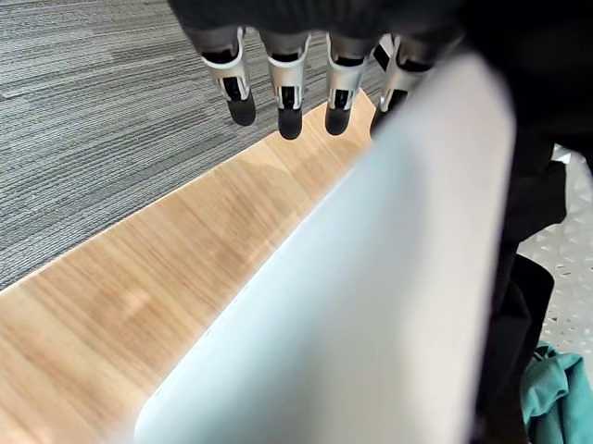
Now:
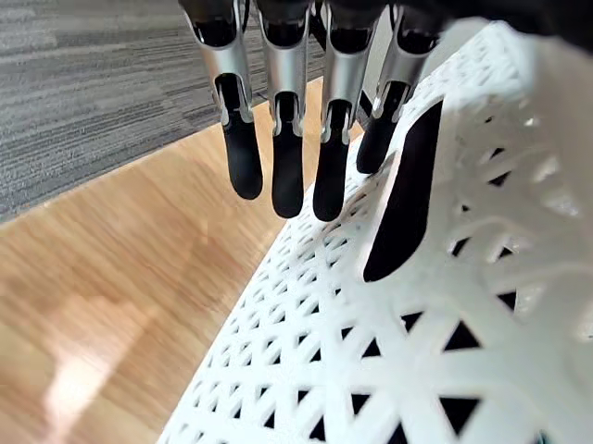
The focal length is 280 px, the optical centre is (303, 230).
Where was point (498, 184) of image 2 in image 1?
moved
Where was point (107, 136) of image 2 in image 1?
[157, 144]
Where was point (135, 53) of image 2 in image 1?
[181, 63]
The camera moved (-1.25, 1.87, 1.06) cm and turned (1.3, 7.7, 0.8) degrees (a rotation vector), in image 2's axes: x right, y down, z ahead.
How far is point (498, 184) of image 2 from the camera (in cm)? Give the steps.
In image 1: it moved, so can't triangulate
Depth ≈ 6.0 cm
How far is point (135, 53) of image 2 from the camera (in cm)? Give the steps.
In image 1: (181, 63)
Lens distortion: small
Corrected for the turn = (181, 63) rotated by (-1.3, -7.7, -0.8) degrees = (133, 62)
Parallax in y = 62 - 53 = 9 px, too small to triangulate
Depth ≈ 71.7 cm
